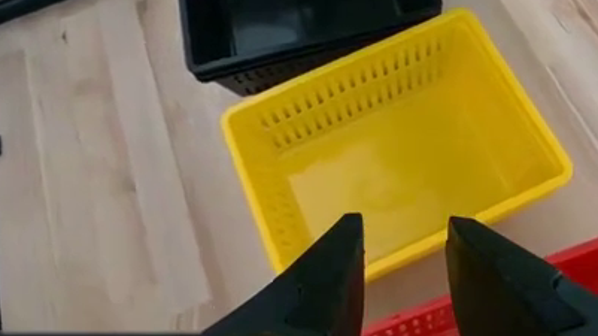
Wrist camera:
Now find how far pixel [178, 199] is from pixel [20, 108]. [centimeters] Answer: 23.0 cm
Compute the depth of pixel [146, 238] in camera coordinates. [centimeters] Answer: 49.9 cm
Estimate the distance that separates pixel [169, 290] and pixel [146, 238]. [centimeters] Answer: 5.8 cm
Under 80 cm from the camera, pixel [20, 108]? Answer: yes
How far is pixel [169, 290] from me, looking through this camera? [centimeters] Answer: 47.6 cm
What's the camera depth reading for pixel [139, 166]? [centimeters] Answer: 52.8 cm
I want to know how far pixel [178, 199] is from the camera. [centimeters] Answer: 50.6 cm
